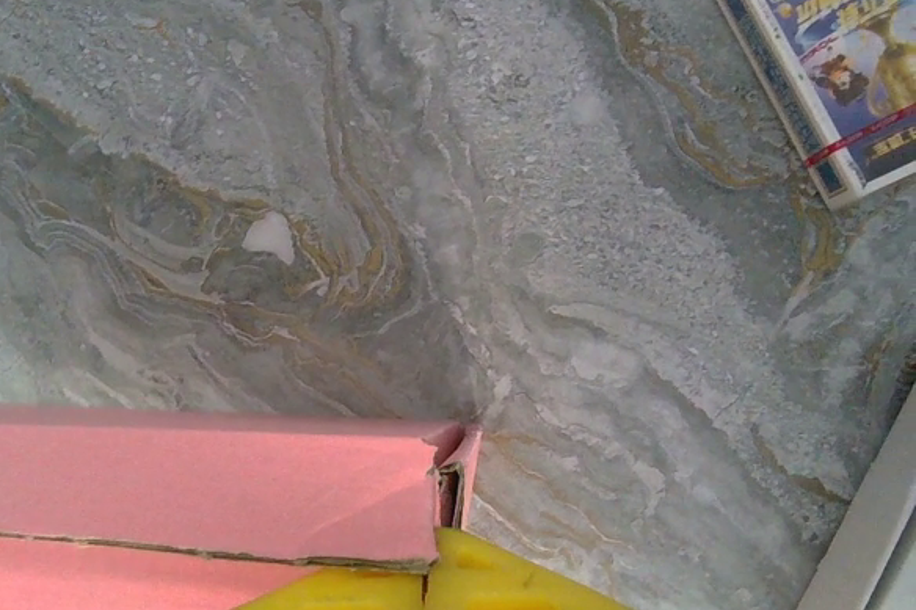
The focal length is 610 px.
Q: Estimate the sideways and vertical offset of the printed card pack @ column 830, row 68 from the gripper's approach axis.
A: right by 132 mm, then up by 66 mm
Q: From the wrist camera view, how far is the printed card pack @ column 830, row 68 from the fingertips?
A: 206 mm
